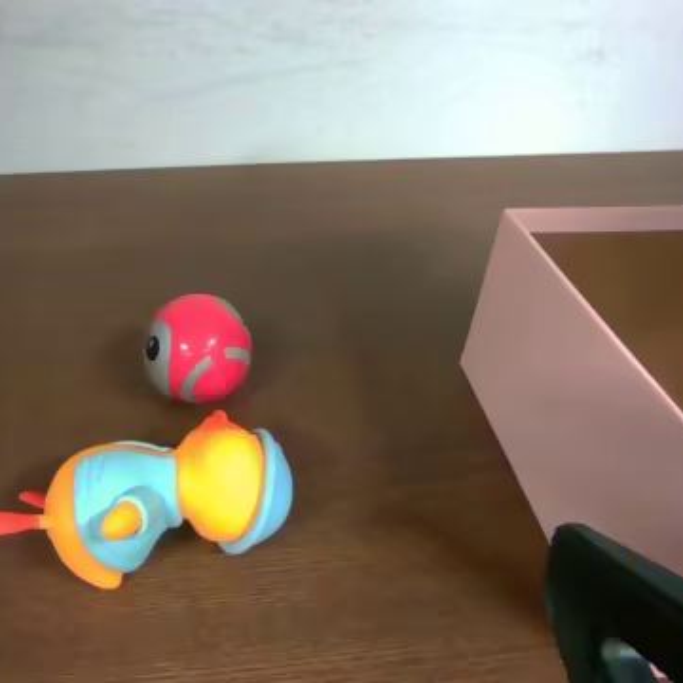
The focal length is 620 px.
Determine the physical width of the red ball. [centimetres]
5.5
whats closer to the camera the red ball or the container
container
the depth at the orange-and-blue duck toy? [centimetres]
24.1
